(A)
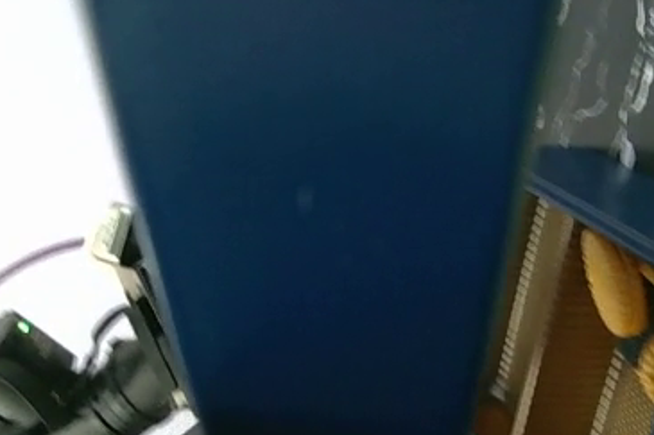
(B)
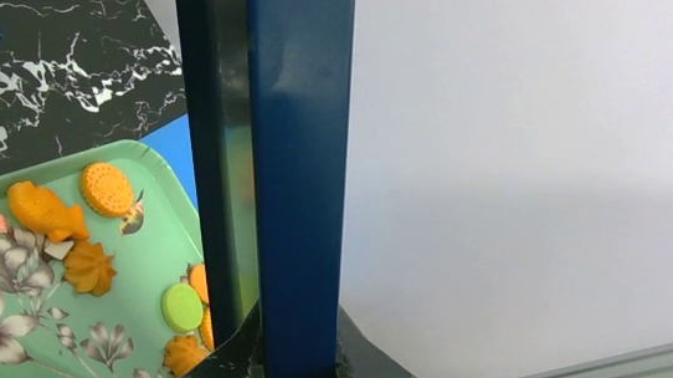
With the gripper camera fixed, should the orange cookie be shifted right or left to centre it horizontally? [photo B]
right
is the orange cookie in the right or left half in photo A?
right
